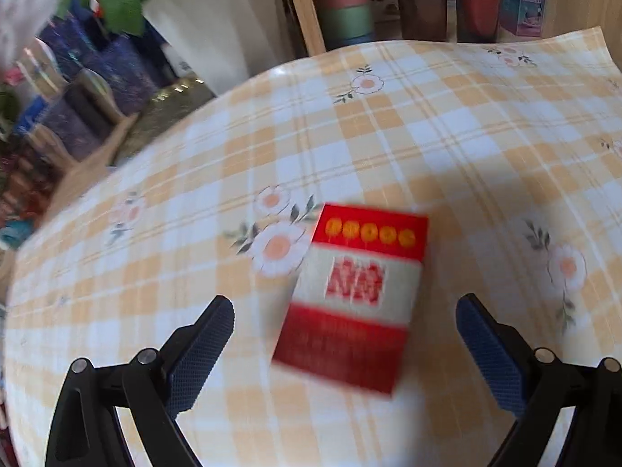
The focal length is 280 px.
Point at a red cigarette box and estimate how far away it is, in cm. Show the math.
Pixel: (354, 295)
Edge pixels: (299, 276), (412, 306)
Apparent size = sqrt((412 - 299)^2 + (306 - 276)^2) = 117 px
Real size: about 5.4 cm
Depth = focal length * real size / apparent size = 280 * 5.4 / 117 = 12.9 cm
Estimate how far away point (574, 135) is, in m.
0.175
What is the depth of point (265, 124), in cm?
23.9
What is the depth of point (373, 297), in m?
0.118
